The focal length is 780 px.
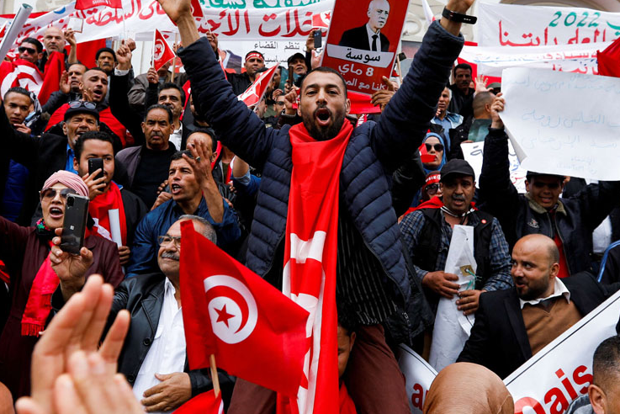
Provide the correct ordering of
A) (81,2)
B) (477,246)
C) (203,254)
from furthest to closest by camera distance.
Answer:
(81,2) → (477,246) → (203,254)

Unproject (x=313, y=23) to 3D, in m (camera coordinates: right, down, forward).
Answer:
(0.03, -1.90, 8.05)

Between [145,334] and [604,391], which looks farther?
[145,334]

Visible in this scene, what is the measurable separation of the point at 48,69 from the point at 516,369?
564cm

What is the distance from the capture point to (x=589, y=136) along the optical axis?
191 inches

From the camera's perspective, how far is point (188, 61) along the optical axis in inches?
127

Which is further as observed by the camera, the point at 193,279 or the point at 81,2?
the point at 81,2

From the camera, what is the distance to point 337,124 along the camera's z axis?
313cm

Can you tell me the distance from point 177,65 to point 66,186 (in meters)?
4.43

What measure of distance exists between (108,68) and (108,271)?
398cm

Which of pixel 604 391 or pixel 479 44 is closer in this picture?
pixel 604 391

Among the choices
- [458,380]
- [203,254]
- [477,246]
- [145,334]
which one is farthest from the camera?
[477,246]

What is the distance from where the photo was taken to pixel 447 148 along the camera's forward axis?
6.09 m

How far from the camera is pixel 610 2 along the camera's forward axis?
12.4 metres

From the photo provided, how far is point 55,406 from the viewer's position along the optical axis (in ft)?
3.06

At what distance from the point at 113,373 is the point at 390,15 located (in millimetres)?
3720

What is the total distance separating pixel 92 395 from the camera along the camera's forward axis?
3.03 feet

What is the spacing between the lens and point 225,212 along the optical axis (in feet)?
12.5

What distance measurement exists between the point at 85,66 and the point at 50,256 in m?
4.46

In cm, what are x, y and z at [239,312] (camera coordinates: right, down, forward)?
(-24, 36, 275)

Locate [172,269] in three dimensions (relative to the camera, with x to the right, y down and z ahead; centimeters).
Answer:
(-59, 27, 343)

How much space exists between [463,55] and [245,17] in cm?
228

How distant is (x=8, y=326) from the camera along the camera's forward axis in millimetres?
3485
